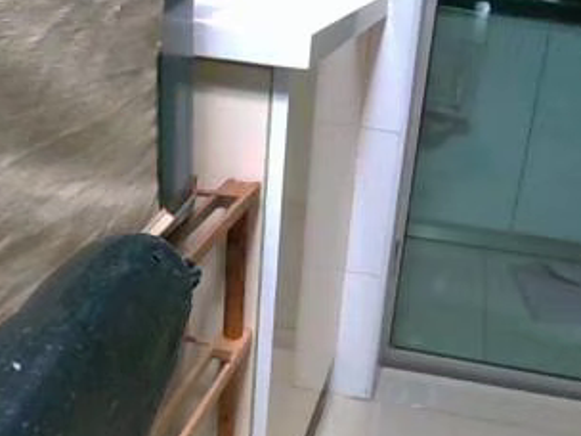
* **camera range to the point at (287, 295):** 35 inches.
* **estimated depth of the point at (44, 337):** 3 inches.
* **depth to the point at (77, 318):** 3 inches.
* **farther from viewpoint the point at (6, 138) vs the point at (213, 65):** The point at (213, 65).
